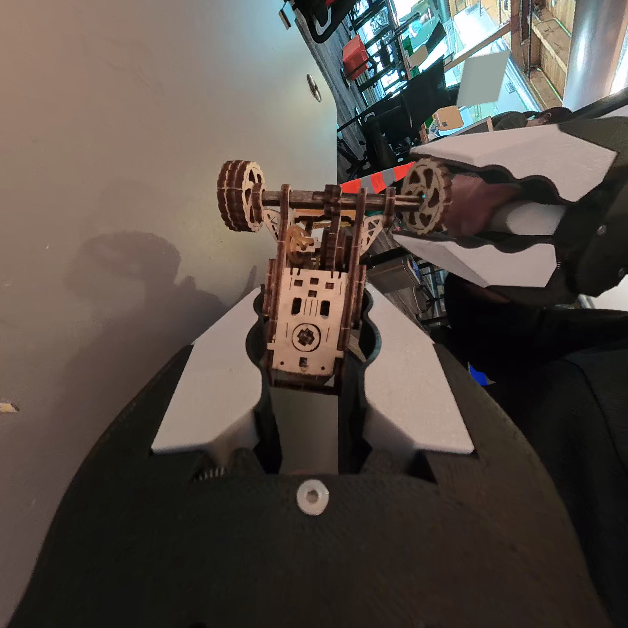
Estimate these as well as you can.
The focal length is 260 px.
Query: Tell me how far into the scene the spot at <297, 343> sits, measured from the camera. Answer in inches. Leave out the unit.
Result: 4.7
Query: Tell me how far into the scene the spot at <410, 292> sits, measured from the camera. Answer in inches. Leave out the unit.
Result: 147.2
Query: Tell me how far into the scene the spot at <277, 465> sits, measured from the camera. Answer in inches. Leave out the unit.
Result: 6.4
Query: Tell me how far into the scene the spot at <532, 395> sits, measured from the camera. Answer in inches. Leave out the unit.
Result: 9.3
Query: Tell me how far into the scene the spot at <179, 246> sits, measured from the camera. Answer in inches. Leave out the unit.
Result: 5.5
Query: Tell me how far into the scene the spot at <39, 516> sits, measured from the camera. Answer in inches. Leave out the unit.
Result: 3.2
